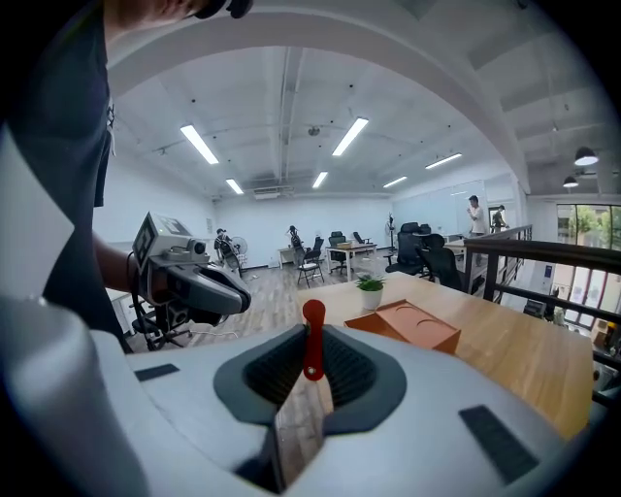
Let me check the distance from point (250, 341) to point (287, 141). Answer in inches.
Approximately 161.3 inches
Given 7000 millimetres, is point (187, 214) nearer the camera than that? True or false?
True
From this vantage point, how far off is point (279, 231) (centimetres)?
Approximately 561.4 centimetres
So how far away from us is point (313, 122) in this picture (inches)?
Approximately 105.2 inches
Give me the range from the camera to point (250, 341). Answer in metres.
Approximately 0.071 metres
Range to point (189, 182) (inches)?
Approximately 130.9 inches
